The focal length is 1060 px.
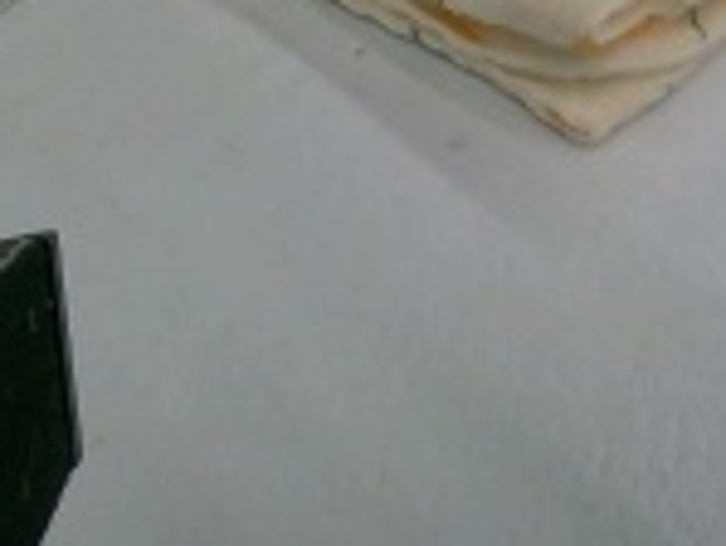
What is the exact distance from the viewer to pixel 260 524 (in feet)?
0.498

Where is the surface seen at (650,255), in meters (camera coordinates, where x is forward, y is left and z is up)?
(0.170, -0.046, 0.003)

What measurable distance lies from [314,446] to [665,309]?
0.190 feet

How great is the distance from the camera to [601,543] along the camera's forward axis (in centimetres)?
14.3

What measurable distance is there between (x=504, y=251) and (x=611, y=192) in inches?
0.86

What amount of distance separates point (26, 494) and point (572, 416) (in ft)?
0.283

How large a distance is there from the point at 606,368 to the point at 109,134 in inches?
4.09

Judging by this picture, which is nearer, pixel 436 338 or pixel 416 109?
pixel 436 338

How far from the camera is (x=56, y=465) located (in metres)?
0.098

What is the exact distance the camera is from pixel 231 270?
17.9 cm

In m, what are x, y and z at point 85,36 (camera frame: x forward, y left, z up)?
(0.221, 0.058, 0.049)

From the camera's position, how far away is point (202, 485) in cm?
15.6

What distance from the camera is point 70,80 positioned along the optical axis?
0.699ft

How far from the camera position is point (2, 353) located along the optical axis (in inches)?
3.52

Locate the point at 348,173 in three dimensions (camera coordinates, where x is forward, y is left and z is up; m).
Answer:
(0.188, 0.002, 0.018)

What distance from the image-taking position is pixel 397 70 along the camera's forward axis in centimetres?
20.2

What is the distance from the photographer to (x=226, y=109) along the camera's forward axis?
202 mm

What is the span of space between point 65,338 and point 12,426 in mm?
16

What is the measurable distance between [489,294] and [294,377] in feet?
0.110
